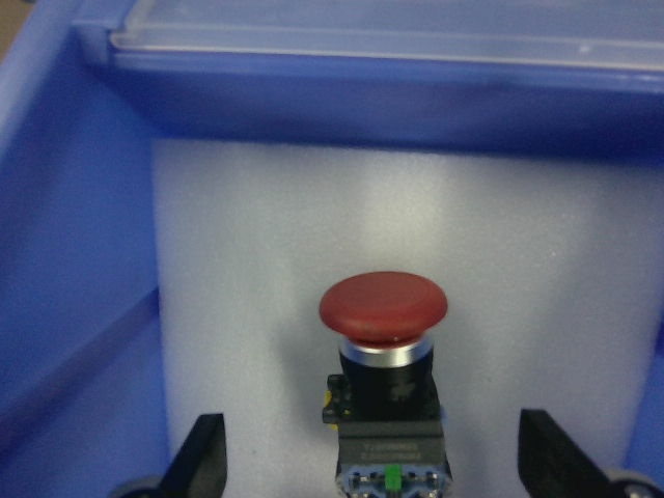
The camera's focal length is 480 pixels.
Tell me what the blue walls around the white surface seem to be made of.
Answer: Plastic
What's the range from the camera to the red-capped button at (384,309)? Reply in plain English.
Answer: Somewhere near 5.6 inches.
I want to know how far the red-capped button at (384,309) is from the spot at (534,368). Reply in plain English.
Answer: Looks like 2.7 inches.
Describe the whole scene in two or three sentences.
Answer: A push button with a red mushroom-shaped head, a silver collar and a black body lies on the pale floor of a blue bin. Two dark gripper fingers reach in from the bottom of the view, one on each side of the button. Nothing else is lying on the visible part of the bin's floor.
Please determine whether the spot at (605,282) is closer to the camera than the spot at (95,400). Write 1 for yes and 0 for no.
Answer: 0
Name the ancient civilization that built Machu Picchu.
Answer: The Inca
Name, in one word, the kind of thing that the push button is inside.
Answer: Bin
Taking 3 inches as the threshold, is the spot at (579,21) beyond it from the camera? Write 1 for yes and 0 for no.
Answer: 1
